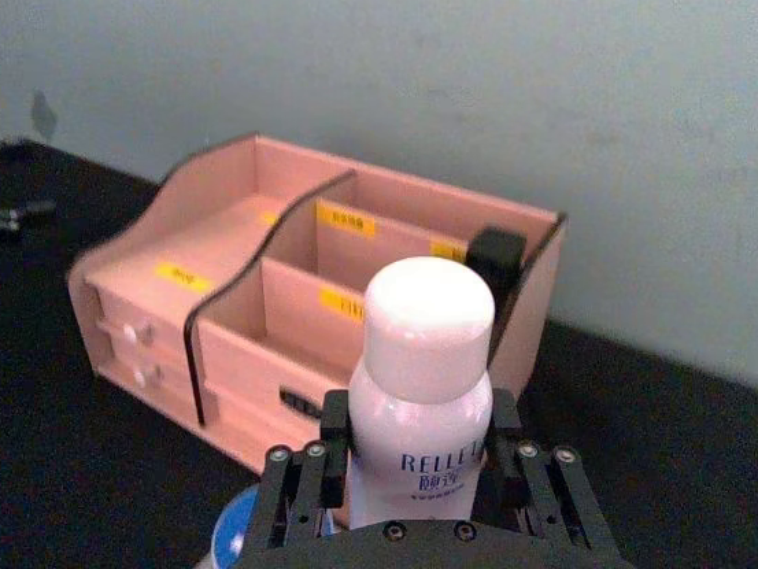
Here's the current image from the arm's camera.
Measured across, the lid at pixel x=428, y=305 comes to 3 centimetres.
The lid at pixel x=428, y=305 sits 13 centimetres from the camera.
